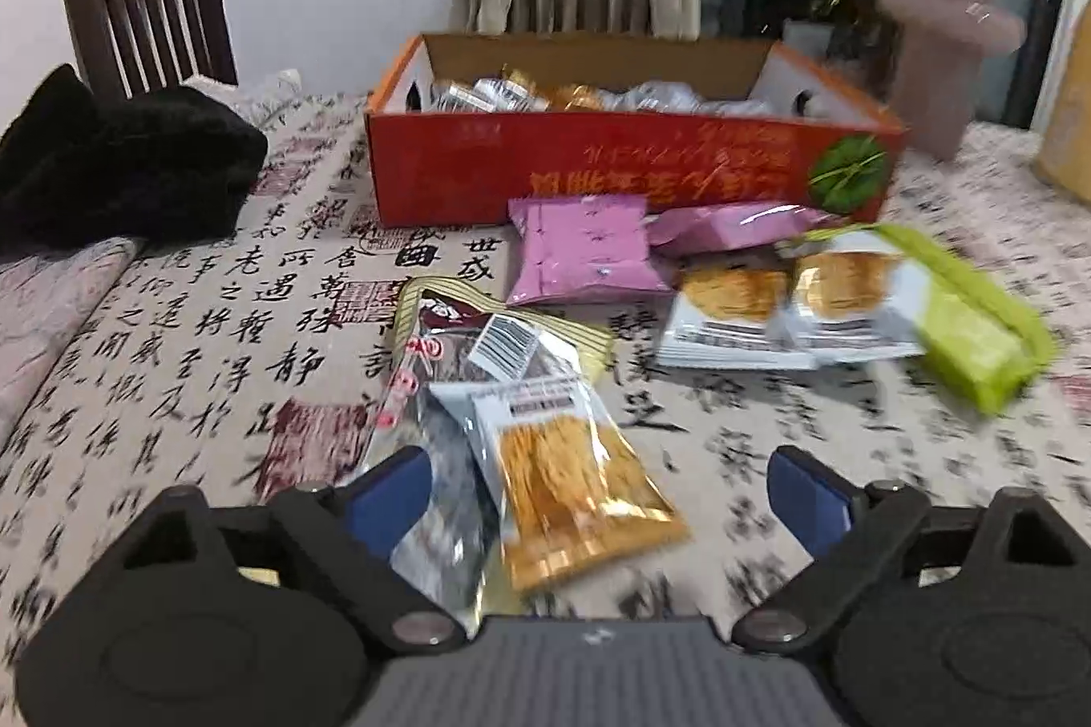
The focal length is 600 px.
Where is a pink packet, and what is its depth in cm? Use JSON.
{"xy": [720, 228], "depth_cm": 26.8}
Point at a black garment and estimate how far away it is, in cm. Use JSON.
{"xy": [167, 163], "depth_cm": 31.5}
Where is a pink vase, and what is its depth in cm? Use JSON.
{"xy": [951, 22], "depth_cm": 41.5}
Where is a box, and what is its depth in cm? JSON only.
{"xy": [443, 170], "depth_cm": 30.3}
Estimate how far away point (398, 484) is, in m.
0.12
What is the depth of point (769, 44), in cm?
49.7
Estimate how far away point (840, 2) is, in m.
3.28
